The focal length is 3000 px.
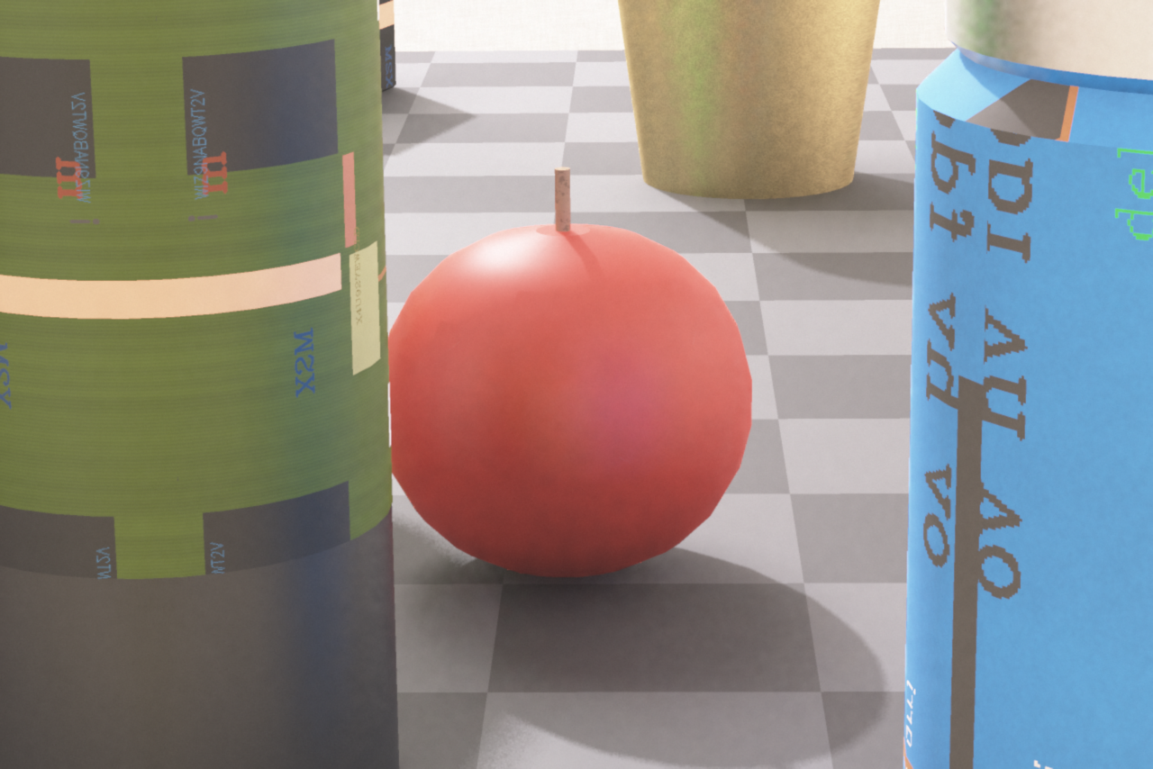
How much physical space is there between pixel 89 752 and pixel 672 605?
12.8cm

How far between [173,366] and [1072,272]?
0.110 meters

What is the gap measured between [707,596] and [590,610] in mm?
20

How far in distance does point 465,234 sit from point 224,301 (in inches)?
15.23

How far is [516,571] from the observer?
0.489 metres

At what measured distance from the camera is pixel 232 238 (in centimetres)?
36.3

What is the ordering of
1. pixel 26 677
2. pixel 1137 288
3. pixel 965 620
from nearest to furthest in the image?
pixel 1137 288 → pixel 965 620 → pixel 26 677

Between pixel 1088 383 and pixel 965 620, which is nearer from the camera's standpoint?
pixel 1088 383

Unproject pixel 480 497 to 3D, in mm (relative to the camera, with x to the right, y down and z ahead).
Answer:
(-15, 18, 470)

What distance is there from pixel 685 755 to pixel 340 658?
58 millimetres

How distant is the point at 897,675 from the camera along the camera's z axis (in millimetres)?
448

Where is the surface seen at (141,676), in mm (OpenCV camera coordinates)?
(-54, 36, 374)

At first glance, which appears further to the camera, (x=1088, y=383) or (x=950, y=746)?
(x=950, y=746)

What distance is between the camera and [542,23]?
3294 millimetres

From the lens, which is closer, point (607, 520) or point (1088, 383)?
point (1088, 383)

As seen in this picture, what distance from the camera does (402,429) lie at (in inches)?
18.82

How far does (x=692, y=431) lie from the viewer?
47.1 cm

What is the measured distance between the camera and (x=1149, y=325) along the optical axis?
32.1 cm

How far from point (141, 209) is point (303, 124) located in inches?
0.89

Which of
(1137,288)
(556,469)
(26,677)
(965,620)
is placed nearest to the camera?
(1137,288)

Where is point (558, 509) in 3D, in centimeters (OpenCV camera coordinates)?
(-0.3, 1.9, 46.8)

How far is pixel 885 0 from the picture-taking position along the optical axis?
3412mm

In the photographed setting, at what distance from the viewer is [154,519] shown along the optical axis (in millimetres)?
369
